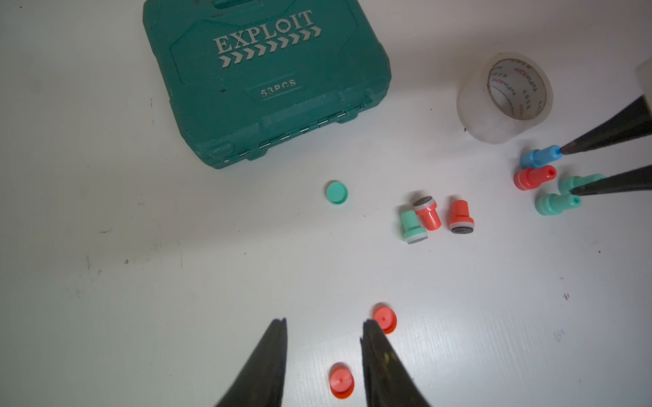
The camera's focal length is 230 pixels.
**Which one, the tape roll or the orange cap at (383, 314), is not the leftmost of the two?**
the tape roll

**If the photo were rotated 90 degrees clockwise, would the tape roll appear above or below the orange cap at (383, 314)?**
below

